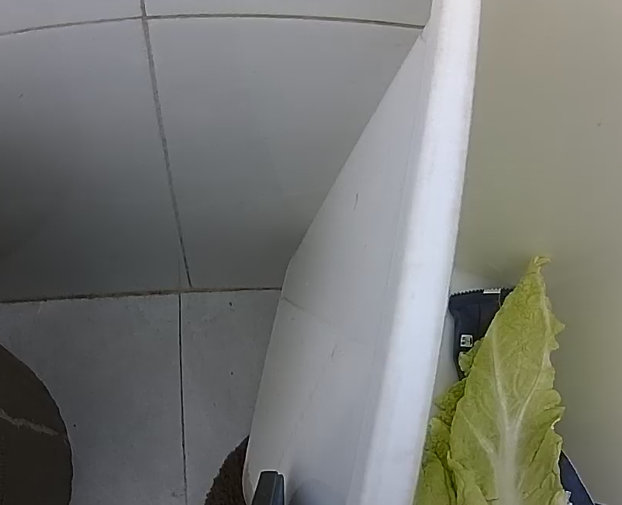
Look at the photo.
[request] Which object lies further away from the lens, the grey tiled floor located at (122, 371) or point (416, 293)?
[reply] grey tiled floor located at (122, 371)
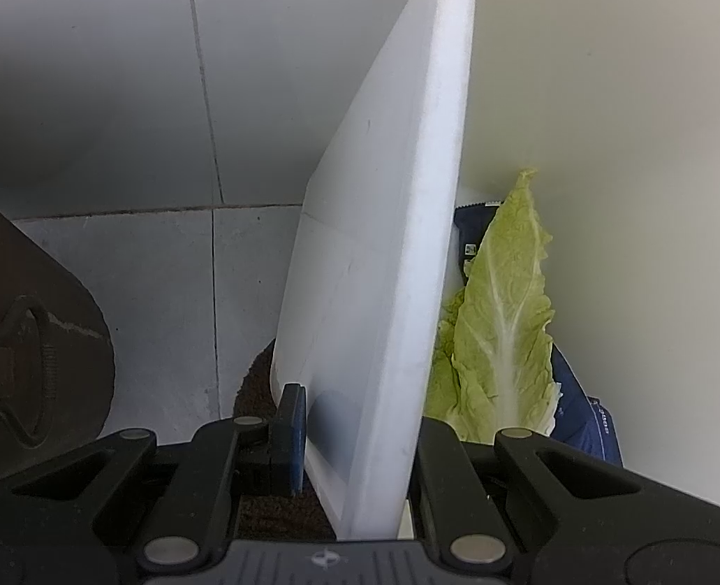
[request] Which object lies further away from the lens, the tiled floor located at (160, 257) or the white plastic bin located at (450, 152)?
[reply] tiled floor
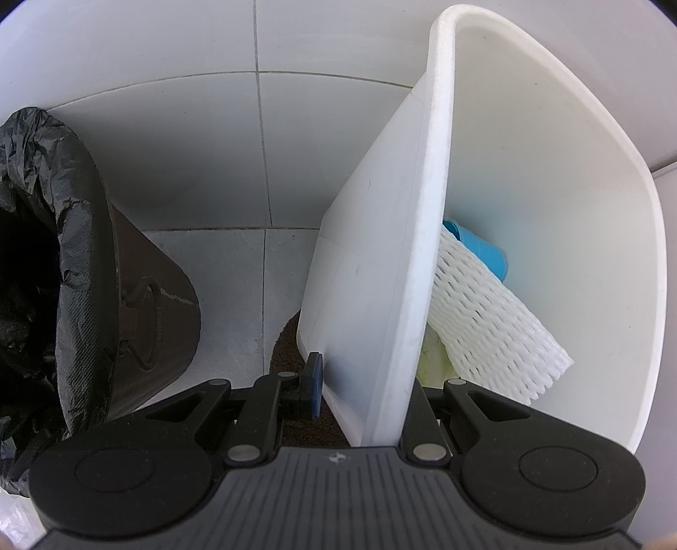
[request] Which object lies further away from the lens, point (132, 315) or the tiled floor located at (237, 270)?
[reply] tiled floor located at (237, 270)
